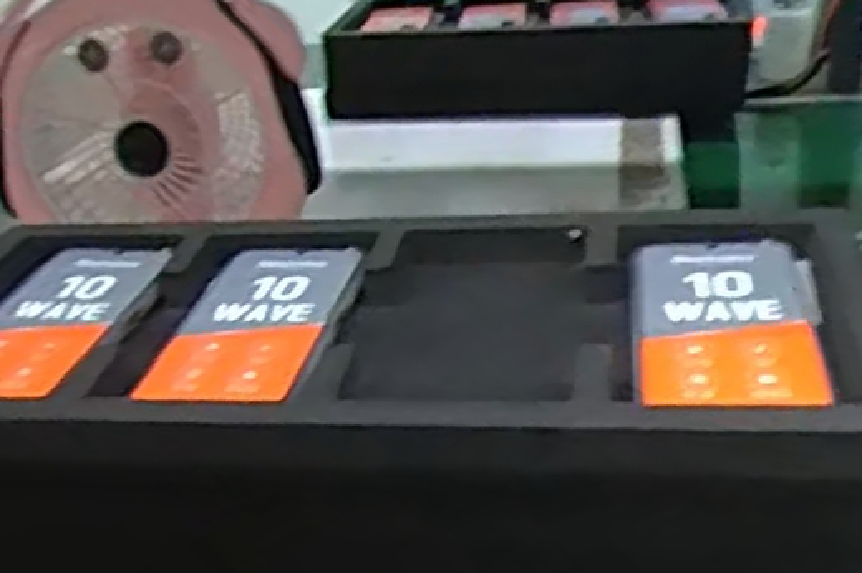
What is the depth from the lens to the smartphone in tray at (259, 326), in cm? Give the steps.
Edge pixels: (131, 397), (361, 252)
Real span across the view ~ 14.0 cm
Apparent span = sqrt((361 - 131)**2 + (397 - 252)**2) = 272 px
Focal length ~ 1140 px
Distance from the camera = focal length * real span / apparent span = 1140 * 14.0 / 272 = 58.7 cm
